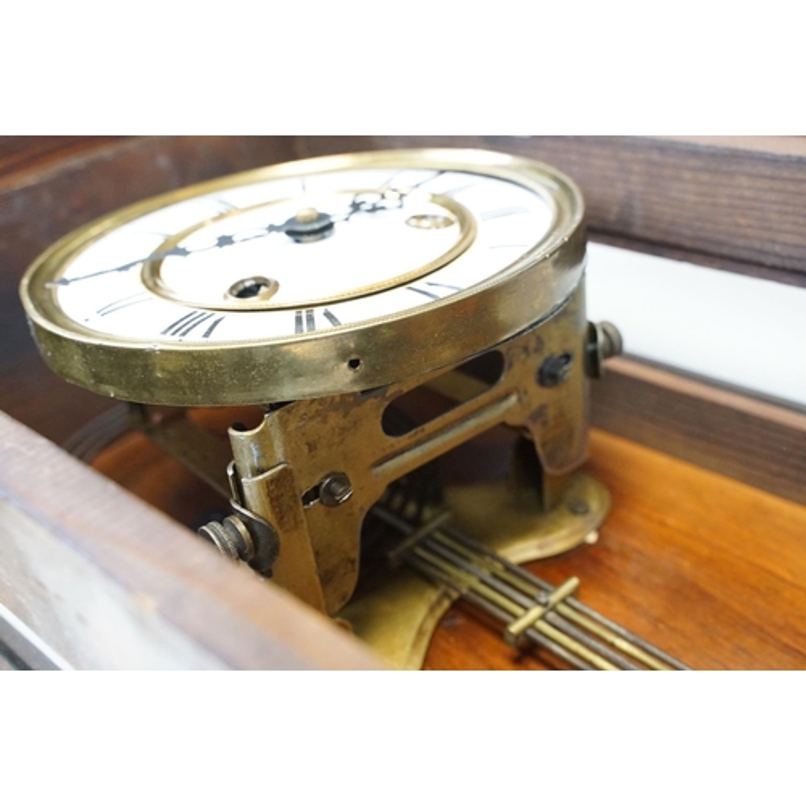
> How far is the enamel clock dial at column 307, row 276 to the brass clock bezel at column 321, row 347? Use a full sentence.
Measured in 3D, the distance from the enamel clock dial at column 307, row 276 to the brass clock bezel at column 321, row 347 is 0.054 meters.
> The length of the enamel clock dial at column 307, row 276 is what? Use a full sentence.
The length of the enamel clock dial at column 307, row 276 is about 0.176 meters.
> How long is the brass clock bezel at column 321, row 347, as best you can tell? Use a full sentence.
Lengthwise, the brass clock bezel at column 321, row 347 comes in at around 0.159 meters.
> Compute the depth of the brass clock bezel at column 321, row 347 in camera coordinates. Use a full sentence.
The brass clock bezel at column 321, row 347 appears at a camera distance of 0.377 meters.
